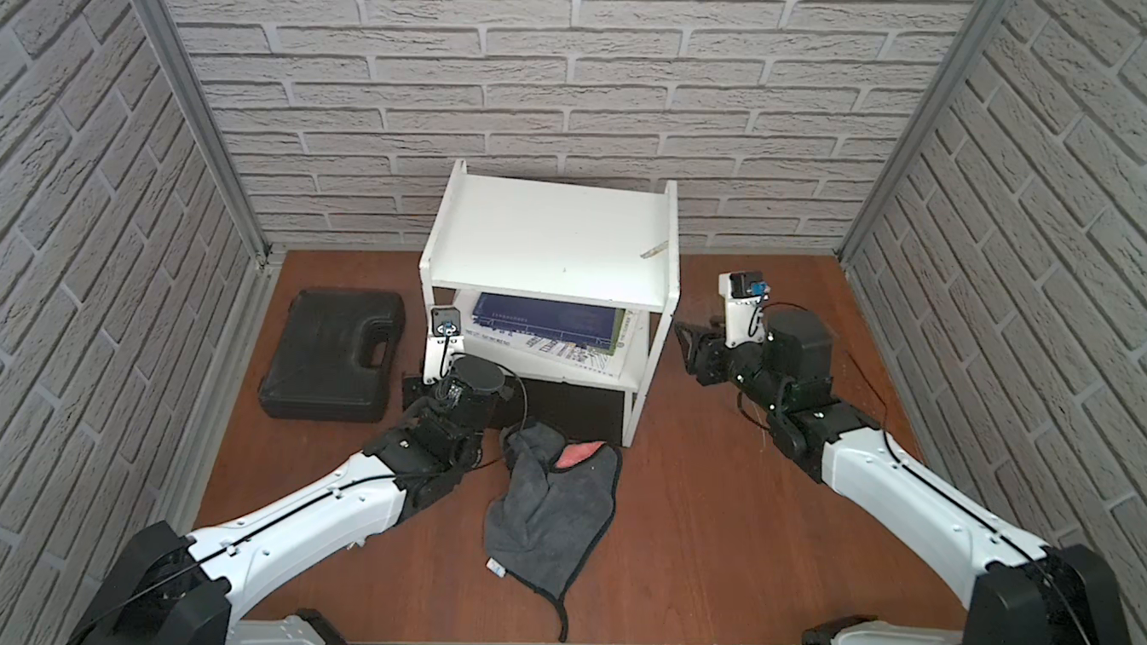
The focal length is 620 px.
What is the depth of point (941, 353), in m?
0.991
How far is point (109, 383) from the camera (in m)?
0.817
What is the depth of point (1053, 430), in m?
0.781
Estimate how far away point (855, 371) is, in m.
1.062
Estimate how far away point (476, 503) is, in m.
0.894
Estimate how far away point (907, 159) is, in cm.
105.6
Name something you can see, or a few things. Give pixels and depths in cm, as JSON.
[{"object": "black plastic tool case", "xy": [303, 357], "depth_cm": 100.2}]
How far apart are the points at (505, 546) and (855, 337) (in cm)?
72.3
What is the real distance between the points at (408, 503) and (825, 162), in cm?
94.7
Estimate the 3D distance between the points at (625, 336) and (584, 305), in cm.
18.1
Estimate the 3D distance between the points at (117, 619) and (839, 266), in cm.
127.6
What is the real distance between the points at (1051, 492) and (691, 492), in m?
0.442
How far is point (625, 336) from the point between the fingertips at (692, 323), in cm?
9.3
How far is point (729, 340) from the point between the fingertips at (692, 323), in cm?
11.1
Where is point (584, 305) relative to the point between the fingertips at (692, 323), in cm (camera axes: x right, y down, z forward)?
-16.5, -2.4, -14.8
